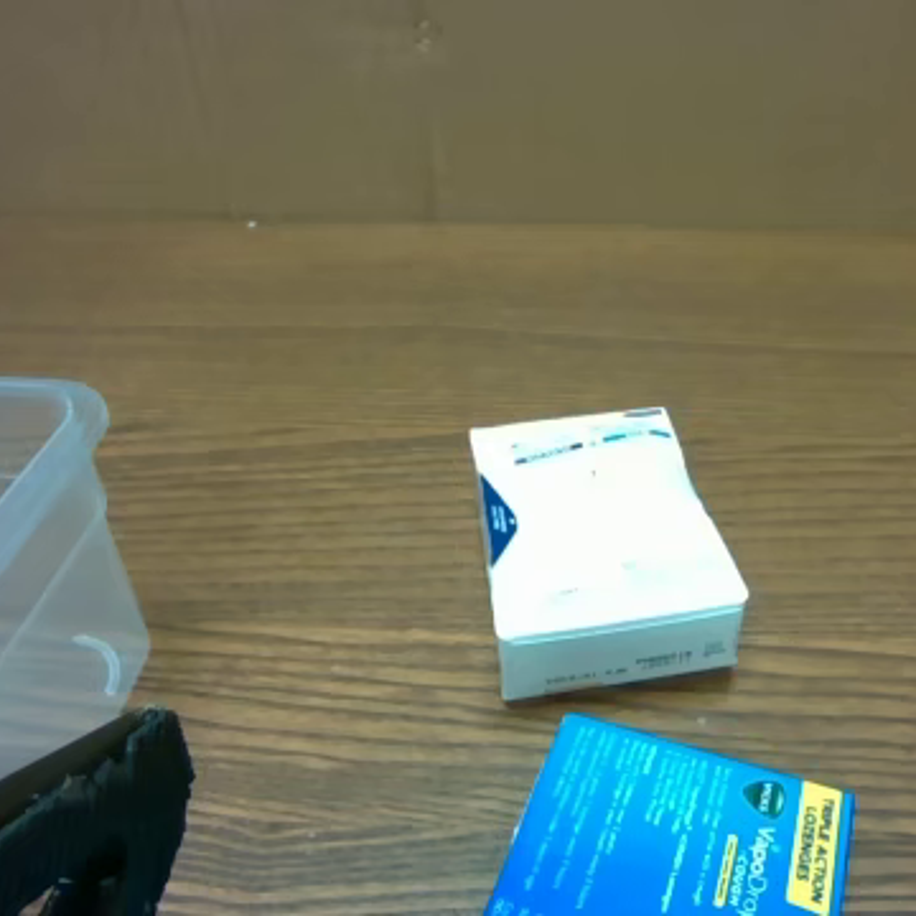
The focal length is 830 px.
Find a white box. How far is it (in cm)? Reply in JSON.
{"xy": [617, 586], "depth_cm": 26.1}
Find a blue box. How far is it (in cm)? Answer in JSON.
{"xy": [667, 830], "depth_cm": 20.8}
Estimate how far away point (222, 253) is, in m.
0.541
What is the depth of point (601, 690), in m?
0.276
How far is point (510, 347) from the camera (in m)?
0.452
